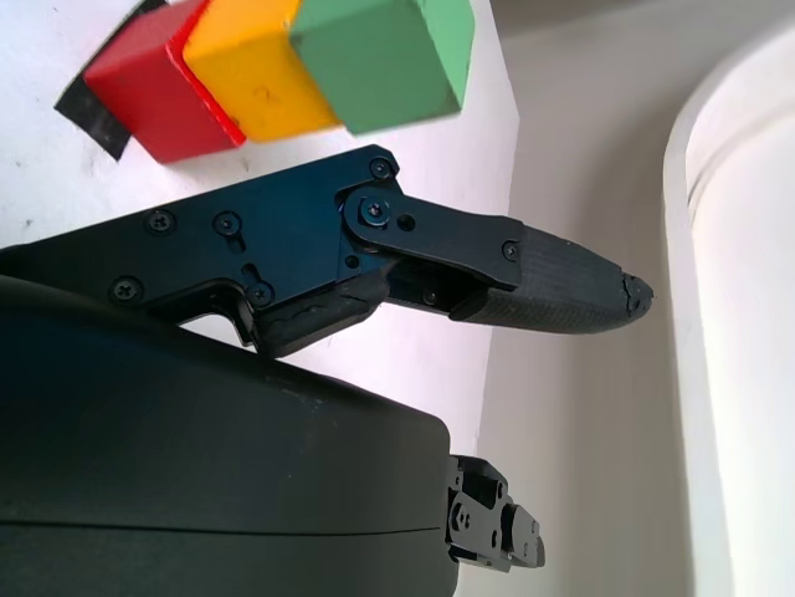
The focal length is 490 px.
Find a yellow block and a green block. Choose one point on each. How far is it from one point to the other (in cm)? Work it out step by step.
Yellow block: pixel (239, 52), depth ≈ 17.4 cm
Green block: pixel (388, 61), depth ≈ 16.8 cm
Gap in the image plane ≈ 5.4 cm
Depth gap = 17.4 - 16.8 = 0.6 cm
Total distance = √(gap in the image plane² + depth gap²) = √(5.4² + 0.6²) = 5.4 cm
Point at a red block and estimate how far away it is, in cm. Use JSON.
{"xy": [139, 77], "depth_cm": 18.8}
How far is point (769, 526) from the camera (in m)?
0.625
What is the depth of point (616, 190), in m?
0.888
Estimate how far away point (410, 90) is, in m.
0.177
